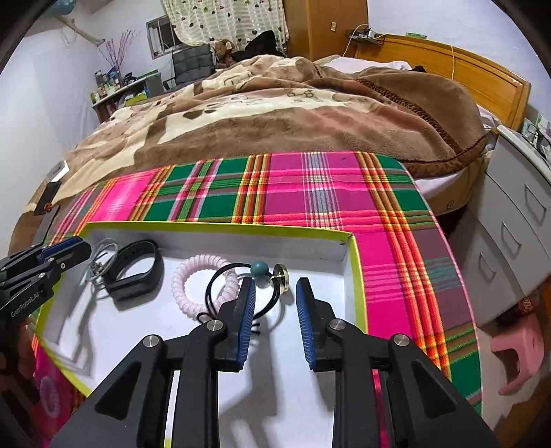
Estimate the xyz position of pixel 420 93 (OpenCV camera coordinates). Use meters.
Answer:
(0.465, -0.435, 0.443)

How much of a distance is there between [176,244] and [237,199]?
82 mm

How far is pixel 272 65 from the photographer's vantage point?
2.955 ft

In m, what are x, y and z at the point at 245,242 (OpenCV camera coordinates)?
(-0.021, 0.008, 0.154)

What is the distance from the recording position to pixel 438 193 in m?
0.408

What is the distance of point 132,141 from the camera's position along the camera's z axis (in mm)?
543

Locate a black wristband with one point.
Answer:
(138, 272)

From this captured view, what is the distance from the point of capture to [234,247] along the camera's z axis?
15.8 centimetres

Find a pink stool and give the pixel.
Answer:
(520,352)

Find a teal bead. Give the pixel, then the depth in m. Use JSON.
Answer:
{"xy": [259, 269], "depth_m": 0.147}

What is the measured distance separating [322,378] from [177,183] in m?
0.264

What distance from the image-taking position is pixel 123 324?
13.2cm

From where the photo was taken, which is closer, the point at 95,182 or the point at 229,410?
the point at 229,410

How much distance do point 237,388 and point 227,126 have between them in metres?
0.544

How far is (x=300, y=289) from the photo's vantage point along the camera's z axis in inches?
4.32

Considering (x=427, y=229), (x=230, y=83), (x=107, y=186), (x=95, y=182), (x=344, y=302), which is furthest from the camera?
(x=230, y=83)

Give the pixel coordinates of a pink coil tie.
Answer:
(203, 283)

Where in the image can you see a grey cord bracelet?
(100, 262)

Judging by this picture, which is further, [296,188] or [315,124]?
[315,124]

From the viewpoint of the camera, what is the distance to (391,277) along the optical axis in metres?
0.144

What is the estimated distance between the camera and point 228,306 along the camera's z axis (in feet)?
0.301

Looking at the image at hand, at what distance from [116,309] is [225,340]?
14.2cm
